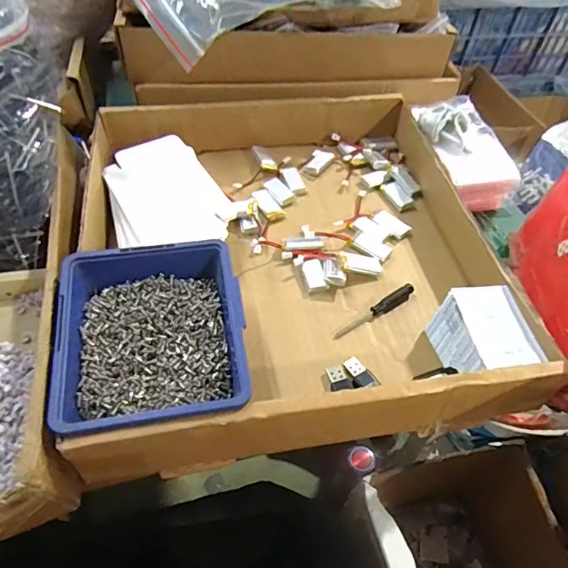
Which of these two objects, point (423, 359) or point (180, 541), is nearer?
point (423, 359)

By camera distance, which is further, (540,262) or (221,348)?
(540,262)

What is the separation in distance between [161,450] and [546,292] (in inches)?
12.73

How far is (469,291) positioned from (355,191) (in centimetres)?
19.7

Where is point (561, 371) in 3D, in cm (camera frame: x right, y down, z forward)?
(19.3, 6.1, 30.7)

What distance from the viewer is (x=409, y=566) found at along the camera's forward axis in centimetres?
59.5

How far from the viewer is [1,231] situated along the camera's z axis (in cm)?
37.1

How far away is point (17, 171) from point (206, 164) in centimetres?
20.7

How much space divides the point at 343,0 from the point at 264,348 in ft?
1.19

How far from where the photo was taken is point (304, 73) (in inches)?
22.06

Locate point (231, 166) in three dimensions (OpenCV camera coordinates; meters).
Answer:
(-0.059, -0.133, 0.532)

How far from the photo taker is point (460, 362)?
34.4 cm

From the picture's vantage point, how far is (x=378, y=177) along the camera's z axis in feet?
1.69

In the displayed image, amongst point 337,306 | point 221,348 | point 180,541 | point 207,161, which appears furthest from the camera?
point 180,541

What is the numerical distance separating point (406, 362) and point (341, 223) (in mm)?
163

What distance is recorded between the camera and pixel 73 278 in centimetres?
33.3

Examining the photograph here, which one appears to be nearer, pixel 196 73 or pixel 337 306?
pixel 337 306

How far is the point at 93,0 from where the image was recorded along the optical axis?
57.5 centimetres

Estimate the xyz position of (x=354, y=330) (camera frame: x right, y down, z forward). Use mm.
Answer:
(61, 41, 389)

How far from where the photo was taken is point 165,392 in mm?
307

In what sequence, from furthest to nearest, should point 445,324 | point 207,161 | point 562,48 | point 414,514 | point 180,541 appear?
point 562,48 > point 414,514 > point 180,541 > point 207,161 > point 445,324

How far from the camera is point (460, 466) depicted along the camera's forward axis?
91.5 centimetres

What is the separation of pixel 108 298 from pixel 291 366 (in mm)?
152
